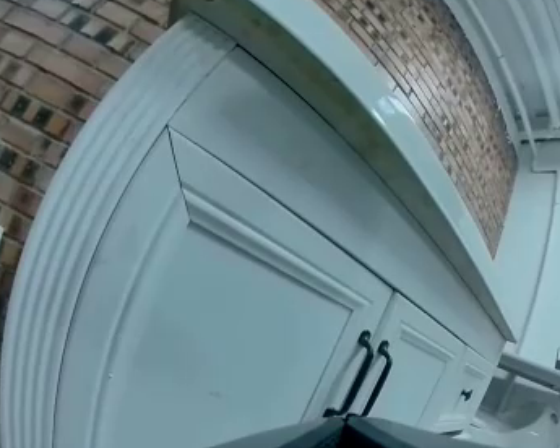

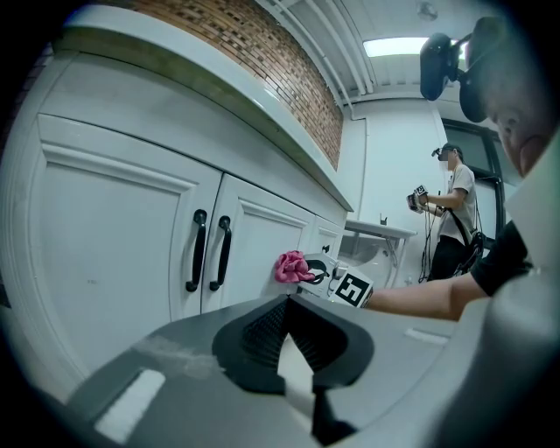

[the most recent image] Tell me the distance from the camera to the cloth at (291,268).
11.5 inches.

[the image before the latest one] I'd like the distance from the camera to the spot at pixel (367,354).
9.3 inches.

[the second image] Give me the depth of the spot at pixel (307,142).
9.6 inches.

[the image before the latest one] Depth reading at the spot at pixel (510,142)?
58.2 inches.

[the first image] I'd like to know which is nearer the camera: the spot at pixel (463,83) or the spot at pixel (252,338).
The spot at pixel (252,338).

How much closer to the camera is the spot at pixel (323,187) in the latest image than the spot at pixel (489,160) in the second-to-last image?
34.3 inches.

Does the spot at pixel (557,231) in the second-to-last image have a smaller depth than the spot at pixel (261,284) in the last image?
No.

